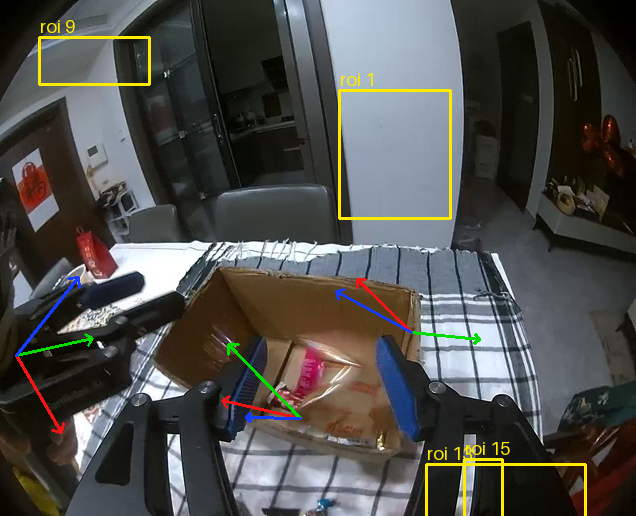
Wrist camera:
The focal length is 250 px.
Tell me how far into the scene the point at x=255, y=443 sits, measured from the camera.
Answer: 25 centimetres
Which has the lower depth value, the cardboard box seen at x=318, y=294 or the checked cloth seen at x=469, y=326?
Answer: the cardboard box
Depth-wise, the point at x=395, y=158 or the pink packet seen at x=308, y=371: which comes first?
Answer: the pink packet seen at x=308, y=371
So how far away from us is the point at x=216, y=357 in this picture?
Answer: 29 centimetres
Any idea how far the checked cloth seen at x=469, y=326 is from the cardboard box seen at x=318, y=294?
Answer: 26 centimetres
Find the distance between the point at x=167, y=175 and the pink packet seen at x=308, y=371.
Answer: 198 centimetres
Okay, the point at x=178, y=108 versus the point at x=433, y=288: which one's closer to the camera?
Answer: the point at x=433, y=288
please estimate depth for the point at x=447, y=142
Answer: 93 centimetres
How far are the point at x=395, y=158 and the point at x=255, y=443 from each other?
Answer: 122 centimetres
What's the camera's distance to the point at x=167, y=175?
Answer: 157 centimetres
